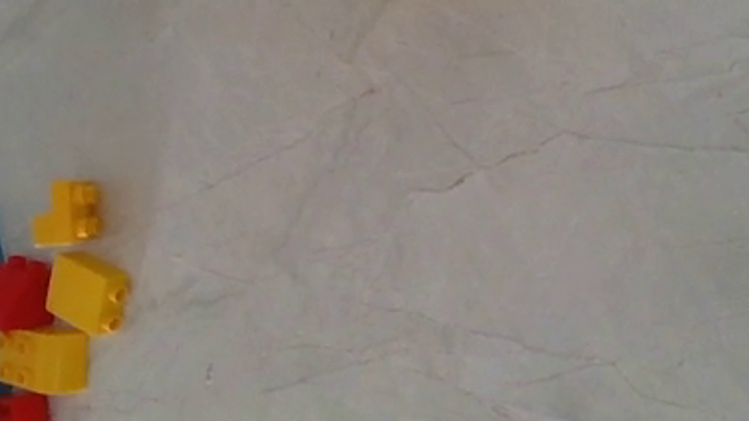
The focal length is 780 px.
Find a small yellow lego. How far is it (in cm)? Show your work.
Pixel: (46, 362)
Edges: (40, 330), (40, 392)
Size in the image = 392 - 330 = 62 px
Real size: about 3.3 cm
Depth = focal length * real size / size in the image = 780 * 3.3 / 62 = 41.5 cm
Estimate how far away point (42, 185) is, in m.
0.43
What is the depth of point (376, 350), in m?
0.33
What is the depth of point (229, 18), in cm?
36.0
